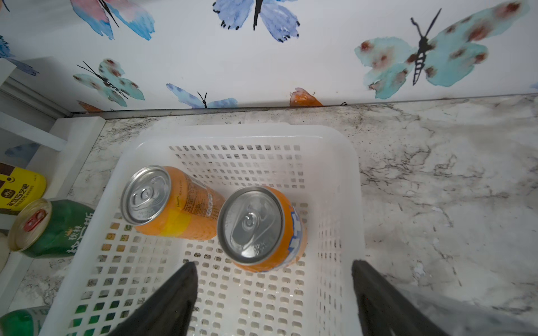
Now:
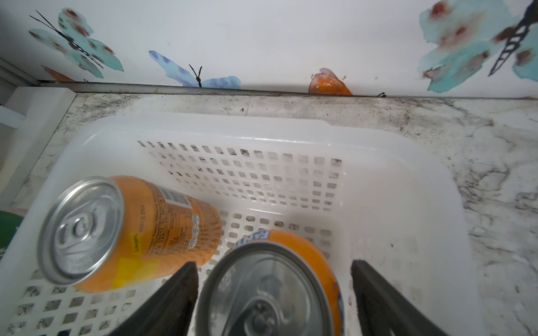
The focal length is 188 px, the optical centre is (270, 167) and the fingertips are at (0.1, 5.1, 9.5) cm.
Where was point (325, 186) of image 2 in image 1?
[295, 166]
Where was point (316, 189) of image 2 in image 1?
[290, 170]
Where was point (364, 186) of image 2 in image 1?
[316, 161]
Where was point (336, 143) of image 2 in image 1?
[294, 135]
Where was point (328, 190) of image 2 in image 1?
[298, 169]
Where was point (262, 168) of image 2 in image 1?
[253, 157]
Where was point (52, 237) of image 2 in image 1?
[127, 200]
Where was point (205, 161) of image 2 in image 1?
[215, 157]
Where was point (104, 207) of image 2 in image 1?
[158, 182]
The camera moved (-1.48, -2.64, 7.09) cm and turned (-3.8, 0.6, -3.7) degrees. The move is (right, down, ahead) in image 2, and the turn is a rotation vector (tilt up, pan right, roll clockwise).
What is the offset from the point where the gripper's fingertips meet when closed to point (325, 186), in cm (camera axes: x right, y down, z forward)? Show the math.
Match in image 1: (295, 166)
Lens distortion: small
Without the rotation = (295, 166) rotated by (3.8, -0.6, 3.7) degrees = (293, 155)
Shift in x = 293 - 325 = -32 px
Pixels from centre = 293 - 270 = 23 px
Depth = (focal length * move right - pixels from centre * move ahead) / shift = (188 * (-1.48) - 23 * 7.09) / (-32) = (-278.24 - 163.07) / (-32) = -441.31 / (-32) = 13.8 cm
Right of the camera = (x - centre x) * depth / focal length = (325 - 270) * 13.8 / 188 = 4.0 cm
Down from the camera = (y - centre y) * depth / focal length = (186 - 167) * 13.8 / 188 = 1.4 cm
Offset = (right, down, depth) - fingertips = (4.0, 1.4, 13.8) - (0.1, 5.1, 9.5) = (3.9, -3.7, 4.3) cm
Would the fingertips close on that exact spot? no
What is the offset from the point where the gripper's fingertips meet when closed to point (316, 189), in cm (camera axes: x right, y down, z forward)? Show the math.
Match in image 1: (290, 170)
Lens distortion: small
Without the rotation = (290, 170) rotated by (3.8, -0.6, 3.7) degrees = (288, 159)
Shift in y = 159 - 189 = -30 px
Pixels from centre = 159 - 167 = -8 px
Depth = (focal length * move down - pixels from centre * move ahead) / shift = (188 * (-2.64) - (-8) * 7.09) / (-30) = (-496.32 - (-56.72)) / (-30) = -439.6 / (-30) = 14.7 cm
Right of the camera = (x - centre x) * depth / focal length = (316 - 270) * 14.7 / 188 = 3.6 cm
Down from the camera = (y - centre y) * depth / focal length = (189 - 167) * 14.7 / 188 = 1.7 cm
Offset = (right, down, depth) - fingertips = (3.6, 1.7, 14.7) - (0.1, 5.1, 9.5) = (3.5, -3.4, 5.2) cm
Would the fingertips close on that exact spot? no
